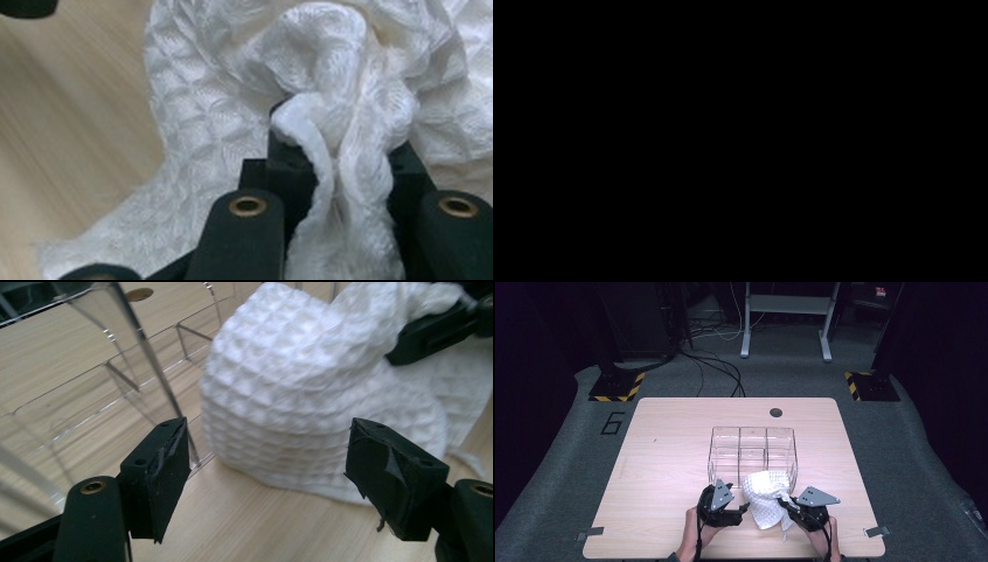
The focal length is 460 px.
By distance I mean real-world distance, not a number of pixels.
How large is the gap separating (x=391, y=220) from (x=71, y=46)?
0.728ft

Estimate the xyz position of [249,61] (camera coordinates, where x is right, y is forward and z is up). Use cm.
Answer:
(0.1, 9.4, 1.6)

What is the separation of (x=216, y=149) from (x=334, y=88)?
36mm

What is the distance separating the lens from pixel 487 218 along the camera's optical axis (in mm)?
65

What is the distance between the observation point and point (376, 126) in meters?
0.080

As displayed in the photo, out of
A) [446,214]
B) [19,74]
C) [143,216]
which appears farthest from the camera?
[19,74]

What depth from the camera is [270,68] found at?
0.297 feet

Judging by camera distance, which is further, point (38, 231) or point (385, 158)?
point (38, 231)

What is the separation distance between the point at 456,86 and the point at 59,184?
0.162m

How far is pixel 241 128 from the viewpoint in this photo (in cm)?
10.3

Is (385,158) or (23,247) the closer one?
(385,158)

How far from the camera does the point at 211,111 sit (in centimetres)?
10.9

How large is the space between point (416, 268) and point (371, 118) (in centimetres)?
2.6

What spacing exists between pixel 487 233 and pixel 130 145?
0.169 m

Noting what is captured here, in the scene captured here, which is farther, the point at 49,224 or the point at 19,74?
the point at 19,74

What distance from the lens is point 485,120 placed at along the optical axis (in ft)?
0.306

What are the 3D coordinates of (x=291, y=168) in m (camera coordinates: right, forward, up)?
(0.008, 0.078, -0.005)

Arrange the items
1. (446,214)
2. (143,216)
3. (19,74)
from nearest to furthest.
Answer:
(446,214)
(143,216)
(19,74)

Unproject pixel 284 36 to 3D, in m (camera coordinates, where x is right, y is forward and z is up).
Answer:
(0.008, 0.087, 0.020)

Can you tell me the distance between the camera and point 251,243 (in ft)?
0.209

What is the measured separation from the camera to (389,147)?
81 millimetres

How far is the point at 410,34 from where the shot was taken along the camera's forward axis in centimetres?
8.3

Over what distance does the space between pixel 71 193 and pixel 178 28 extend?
10.6 centimetres
